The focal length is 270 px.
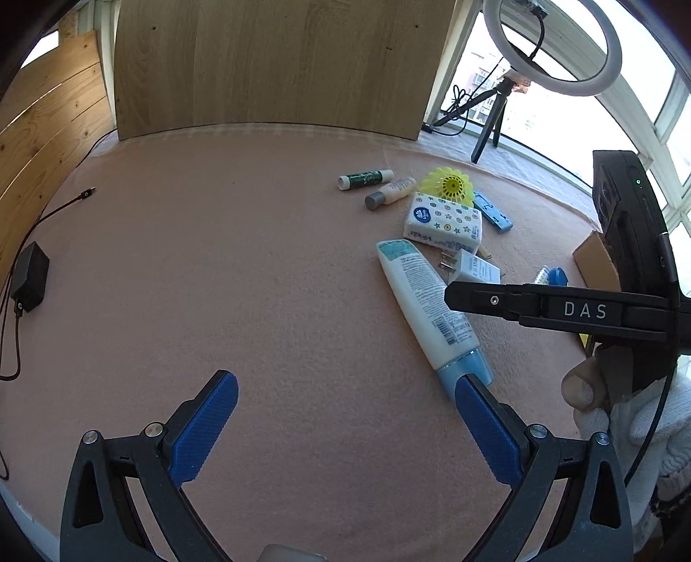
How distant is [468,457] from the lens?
0.157m

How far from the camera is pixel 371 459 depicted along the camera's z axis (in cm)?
15.0

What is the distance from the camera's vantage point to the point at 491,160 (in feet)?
1.425

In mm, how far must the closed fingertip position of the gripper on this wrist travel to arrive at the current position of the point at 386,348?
69

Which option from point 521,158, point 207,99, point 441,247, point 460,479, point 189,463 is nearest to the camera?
point 189,463

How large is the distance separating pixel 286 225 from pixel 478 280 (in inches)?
7.12

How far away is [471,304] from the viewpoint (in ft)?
0.494

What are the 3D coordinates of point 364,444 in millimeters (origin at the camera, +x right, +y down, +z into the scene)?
(11, 97, 154)

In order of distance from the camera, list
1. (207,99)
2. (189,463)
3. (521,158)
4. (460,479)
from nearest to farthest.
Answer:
(189,463)
(460,479)
(207,99)
(521,158)

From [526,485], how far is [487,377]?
14.0cm

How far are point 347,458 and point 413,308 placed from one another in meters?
0.115

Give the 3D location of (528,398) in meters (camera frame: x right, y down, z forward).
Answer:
(0.165, 0.094, 0.188)

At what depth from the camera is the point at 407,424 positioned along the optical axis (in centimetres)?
16.6

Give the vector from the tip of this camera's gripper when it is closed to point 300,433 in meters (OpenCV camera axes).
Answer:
(-0.029, 0.053, 0.021)

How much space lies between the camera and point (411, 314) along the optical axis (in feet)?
0.636

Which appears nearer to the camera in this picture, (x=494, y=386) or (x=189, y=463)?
(x=189, y=463)

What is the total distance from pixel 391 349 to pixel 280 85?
15.49 inches

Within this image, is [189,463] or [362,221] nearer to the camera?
[189,463]

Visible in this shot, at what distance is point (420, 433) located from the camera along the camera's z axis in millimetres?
163

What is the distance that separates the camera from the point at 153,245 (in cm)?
19.9

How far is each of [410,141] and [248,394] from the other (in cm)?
43.3

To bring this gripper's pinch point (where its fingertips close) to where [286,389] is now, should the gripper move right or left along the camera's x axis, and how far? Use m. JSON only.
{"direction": "left", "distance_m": 0.040}

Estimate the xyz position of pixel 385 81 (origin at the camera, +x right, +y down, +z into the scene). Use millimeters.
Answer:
(58, -328, 308)

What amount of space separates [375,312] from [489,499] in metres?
0.183

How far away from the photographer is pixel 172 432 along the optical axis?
0.203 feet

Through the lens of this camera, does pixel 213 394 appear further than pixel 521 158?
No

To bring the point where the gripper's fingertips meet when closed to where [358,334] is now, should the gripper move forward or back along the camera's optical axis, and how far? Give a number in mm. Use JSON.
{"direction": "forward", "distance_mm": 64}
